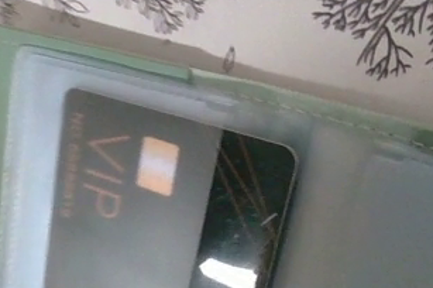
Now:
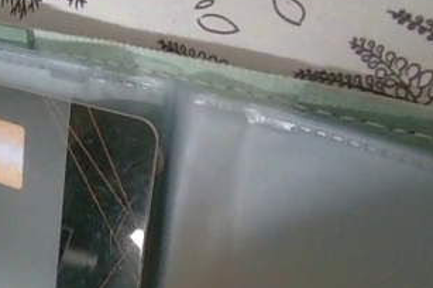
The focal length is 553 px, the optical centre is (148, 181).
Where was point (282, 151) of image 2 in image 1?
moved
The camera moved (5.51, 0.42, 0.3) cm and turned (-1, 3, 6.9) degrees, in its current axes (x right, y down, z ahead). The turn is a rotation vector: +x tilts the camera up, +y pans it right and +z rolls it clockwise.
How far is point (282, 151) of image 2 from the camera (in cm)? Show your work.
In image 1: it moved, so can't triangulate
Depth by eye ≈ 7.4 cm
